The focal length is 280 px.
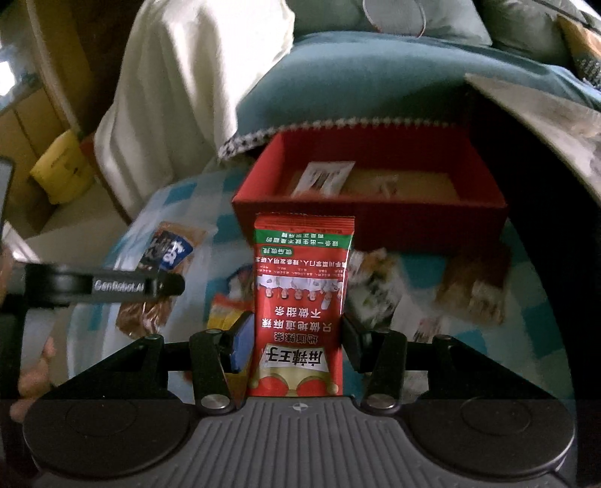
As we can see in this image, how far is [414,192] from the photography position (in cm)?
35.4

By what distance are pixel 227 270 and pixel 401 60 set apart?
40.7 centimetres

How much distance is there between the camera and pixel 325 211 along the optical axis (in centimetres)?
26.8

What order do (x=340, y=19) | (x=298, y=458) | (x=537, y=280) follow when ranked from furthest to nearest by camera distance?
(x=340, y=19), (x=537, y=280), (x=298, y=458)

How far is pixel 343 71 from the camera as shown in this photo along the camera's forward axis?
1.146ft

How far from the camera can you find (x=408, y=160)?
15.04 inches

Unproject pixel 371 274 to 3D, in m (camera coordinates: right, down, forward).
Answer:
(0.069, 0.019, 0.263)

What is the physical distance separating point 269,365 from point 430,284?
20.0cm

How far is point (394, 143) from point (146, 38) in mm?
424

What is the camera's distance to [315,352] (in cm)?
13.8

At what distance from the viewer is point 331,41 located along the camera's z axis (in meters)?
0.570

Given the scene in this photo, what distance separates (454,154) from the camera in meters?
0.354

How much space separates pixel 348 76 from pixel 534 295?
0.380 m

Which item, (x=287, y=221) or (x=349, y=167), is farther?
(x=349, y=167)

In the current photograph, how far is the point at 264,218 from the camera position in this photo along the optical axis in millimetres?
158

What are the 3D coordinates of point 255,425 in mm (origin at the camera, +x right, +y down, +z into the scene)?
(-9, 35, 49)

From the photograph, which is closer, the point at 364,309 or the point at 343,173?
the point at 364,309

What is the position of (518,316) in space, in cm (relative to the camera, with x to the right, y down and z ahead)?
(22.7, 6.4, 22.1)

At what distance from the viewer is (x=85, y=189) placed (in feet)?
4.006

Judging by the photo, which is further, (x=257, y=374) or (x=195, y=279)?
(x=195, y=279)

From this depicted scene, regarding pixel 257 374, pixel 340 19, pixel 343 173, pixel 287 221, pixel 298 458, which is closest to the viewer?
pixel 298 458

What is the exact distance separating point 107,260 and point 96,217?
92.6 centimetres

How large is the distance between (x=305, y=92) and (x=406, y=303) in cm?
32.1
